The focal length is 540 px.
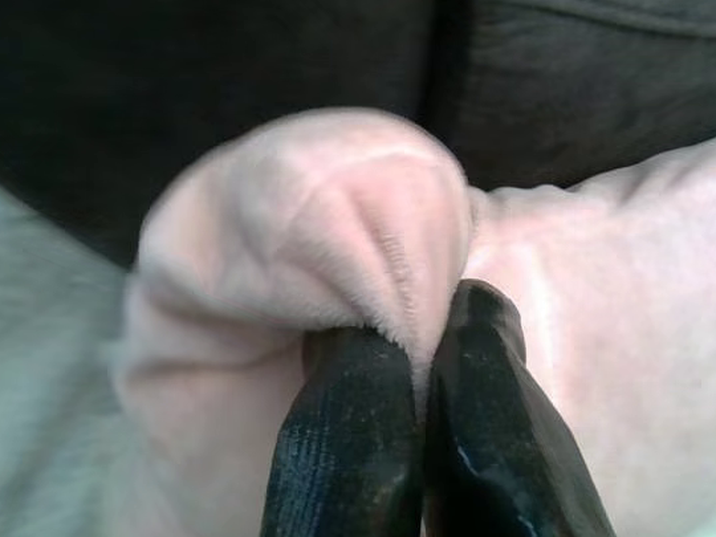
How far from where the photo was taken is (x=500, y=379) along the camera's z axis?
0.209 ft

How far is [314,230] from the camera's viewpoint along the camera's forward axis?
0.07m

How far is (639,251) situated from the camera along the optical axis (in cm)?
15.7

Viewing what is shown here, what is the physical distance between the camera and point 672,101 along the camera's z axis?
0.23 m

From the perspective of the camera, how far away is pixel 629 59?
0.676 ft

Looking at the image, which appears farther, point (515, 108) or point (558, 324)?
point (515, 108)

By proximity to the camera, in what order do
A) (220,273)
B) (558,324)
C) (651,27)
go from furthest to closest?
(651,27) → (558,324) → (220,273)

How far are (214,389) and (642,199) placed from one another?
153 mm

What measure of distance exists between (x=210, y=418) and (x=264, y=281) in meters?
0.06

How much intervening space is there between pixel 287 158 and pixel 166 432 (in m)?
0.08

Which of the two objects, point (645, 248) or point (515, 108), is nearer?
point (645, 248)

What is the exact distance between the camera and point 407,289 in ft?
0.23

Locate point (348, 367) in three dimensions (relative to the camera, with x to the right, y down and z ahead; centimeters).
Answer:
(-0.1, 1.2, 6.5)

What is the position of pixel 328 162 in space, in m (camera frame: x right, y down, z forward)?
(-0.004, -0.015, 0.076)

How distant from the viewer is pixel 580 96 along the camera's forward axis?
0.21m

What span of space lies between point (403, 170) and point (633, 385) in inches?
3.90

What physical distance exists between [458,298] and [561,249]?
3.17 inches

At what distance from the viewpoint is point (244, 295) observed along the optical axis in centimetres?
8.4

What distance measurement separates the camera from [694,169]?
0.660 feet

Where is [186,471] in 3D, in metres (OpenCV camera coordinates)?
(-0.041, 0.048, 0.127)

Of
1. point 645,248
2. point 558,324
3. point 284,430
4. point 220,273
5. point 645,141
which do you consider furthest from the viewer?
point 645,141

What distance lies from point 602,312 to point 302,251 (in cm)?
9.8

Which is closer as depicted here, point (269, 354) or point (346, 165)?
point (346, 165)
